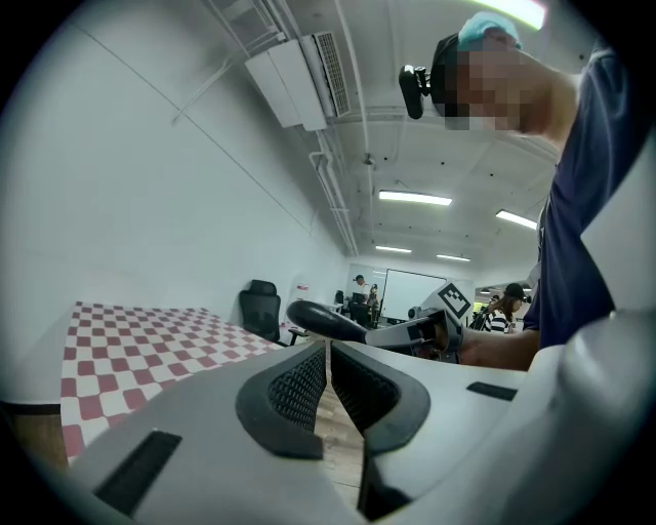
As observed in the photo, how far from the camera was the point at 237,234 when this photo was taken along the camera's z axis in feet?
4.58

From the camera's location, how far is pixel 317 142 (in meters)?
2.06

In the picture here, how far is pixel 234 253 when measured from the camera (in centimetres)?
139.3

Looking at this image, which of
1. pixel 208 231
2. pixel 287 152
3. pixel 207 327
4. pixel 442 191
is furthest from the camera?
pixel 442 191

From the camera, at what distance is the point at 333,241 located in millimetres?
4455

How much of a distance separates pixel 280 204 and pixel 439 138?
8.674ft

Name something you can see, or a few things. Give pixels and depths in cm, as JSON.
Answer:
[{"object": "eggplant", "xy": [323, 319], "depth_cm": 20.3}]

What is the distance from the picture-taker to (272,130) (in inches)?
58.63

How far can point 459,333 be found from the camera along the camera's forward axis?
170 mm

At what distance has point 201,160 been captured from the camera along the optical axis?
34.57 inches

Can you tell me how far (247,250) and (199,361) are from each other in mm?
1261

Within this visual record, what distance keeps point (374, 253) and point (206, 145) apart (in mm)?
5395

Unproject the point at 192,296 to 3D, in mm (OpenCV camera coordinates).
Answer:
(-1086, 271, 1000)

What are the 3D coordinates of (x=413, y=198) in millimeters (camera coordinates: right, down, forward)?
(1400, -1052, 2206)

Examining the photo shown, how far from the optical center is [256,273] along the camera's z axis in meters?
1.74

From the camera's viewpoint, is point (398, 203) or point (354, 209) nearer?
point (398, 203)

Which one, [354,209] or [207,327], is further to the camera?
[354,209]

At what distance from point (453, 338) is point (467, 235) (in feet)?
19.52
